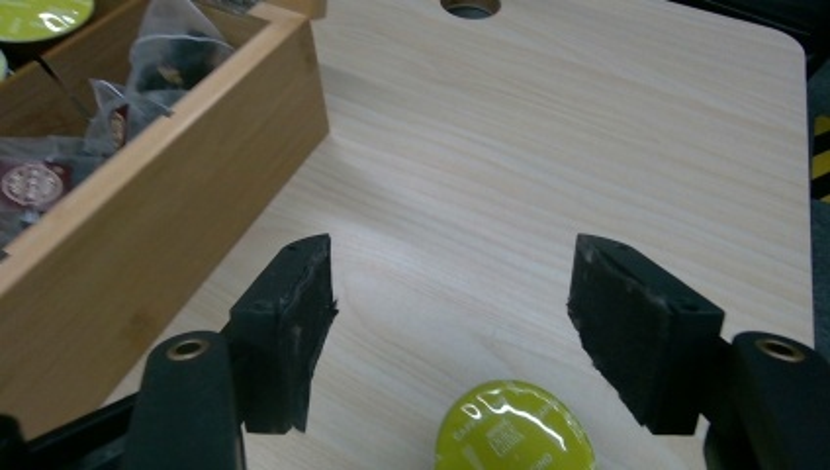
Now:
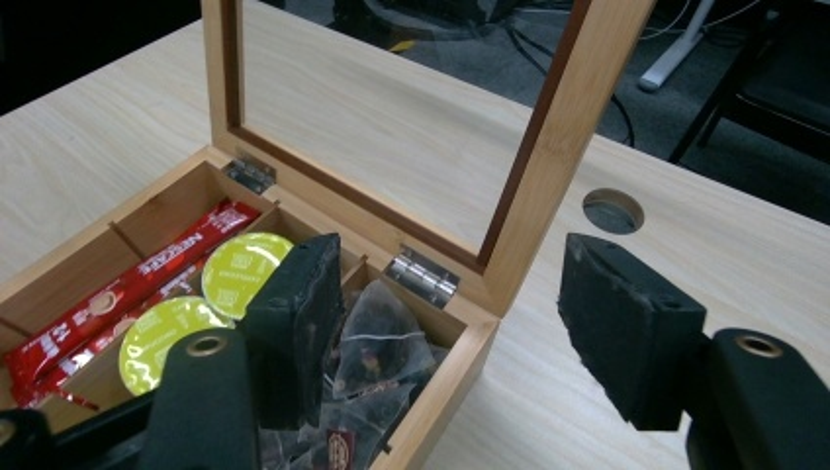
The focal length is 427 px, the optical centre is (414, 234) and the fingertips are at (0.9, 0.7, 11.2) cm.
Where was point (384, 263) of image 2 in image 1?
out of view
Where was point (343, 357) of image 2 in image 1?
[137, 68]
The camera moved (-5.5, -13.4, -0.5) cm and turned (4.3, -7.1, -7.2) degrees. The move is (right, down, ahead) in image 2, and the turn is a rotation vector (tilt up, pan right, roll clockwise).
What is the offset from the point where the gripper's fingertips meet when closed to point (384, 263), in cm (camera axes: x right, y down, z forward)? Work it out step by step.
In image 1: out of view, so can't triangulate
Depth ≈ 23.5 cm
Right of the camera = (x - centre x) × depth / focal length = (384 - 414) × 23.5 / 427 = -1.7 cm
Down from the camera = (y - centre y) × depth / focal length = (263 - 234) × 23.5 / 427 = 1.6 cm
From the fingertips = (right, down, depth) - fingertips = (-1.7, 1.6, 23.5) - (0.9, 0.7, 11.2) = (-2.6, 0.9, 12.3) cm
Would closing now pinch that exact spot? no
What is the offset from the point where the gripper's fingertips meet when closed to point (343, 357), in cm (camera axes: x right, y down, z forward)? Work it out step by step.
In image 1: (137, 68)
Lens distortion: small
Corrected for the turn = (137, 68) rotated by (-4.3, 7.1, 7.2) degrees = (231, 86)
Disparity in y = 86 - 357 = -271 px
Pixels from centre = 86 - 234 = -148 px
Depth = (focal length × move down - pixels from centre × move ahead) / disparity = (427 × (-13.4) - (-148) × (-0.5)) / (-271) = (-5721.8 - 74) / (-271) = -5795.8 / (-271) = 21.4 cm
Right of the camera = (x - centre x) × depth / focal length = (343 - 414) × 21.4 / 427 = -3.6 cm
Down from the camera = (y - centre y) × depth / focal length = (357 - 234) × 21.4 / 427 = 6.2 cm
From the fingertips = (right, down, depth) - fingertips = (-3.6, 6.2, 21.4) - (0.9, 0.7, 11.2) = (-4.5, 5.5, 10.2) cm
Would closing now pinch that exact spot? no
